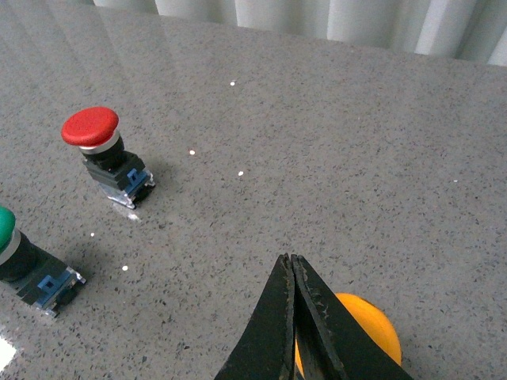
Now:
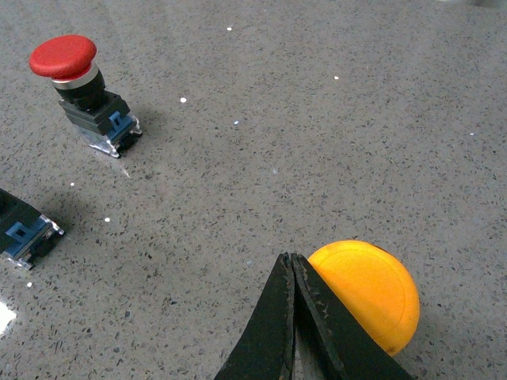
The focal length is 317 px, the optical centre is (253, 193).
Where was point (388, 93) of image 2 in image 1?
[378, 143]
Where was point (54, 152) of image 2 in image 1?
[75, 204]
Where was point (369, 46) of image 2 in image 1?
[360, 98]
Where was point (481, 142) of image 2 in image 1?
[464, 188]
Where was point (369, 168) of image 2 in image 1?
[362, 215]
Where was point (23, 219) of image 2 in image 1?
[52, 272]
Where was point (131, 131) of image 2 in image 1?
[145, 184]
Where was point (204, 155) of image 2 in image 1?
[212, 205]
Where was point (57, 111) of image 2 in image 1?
[78, 164]
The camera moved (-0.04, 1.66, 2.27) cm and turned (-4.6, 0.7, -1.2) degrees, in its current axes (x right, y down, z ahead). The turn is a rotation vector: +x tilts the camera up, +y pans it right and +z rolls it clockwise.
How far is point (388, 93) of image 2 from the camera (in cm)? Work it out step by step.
Same point in image 1: (378, 143)
Lens distortion: small
Without the rotation = (378, 143) rotated by (4.6, -0.7, 1.2) degrees = (377, 119)
Shift in y = 119 − 93 = 26 px
Pixels from centre = 119 − 193 = -74 px
Depth = (focal length × move down − pixels from centre × move ahead) / shift = (317 × 1.66 − (-74) × 2.27) / 26 = (526.22 − (-167.98)) / 26 = 694.2 / 26 = 26.7 cm
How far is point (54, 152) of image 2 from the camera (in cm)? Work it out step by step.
Same point in image 1: (75, 204)
Lens distortion: small
Without the rotation = (75, 204) rotated by (4.6, -0.7, 1.2) degrees = (70, 175)
Shift in y = 175 − 152 = 23 px
Pixels from centre = 175 − 193 = -18 px
Depth = (focal length × move down − pixels from centre × move ahead) / shift = (317 × 1.66 − (-18) × 2.27) / 23 = (526.22 − (-40.86)) / 23 = 567.08 / 23 = 24.7 cm
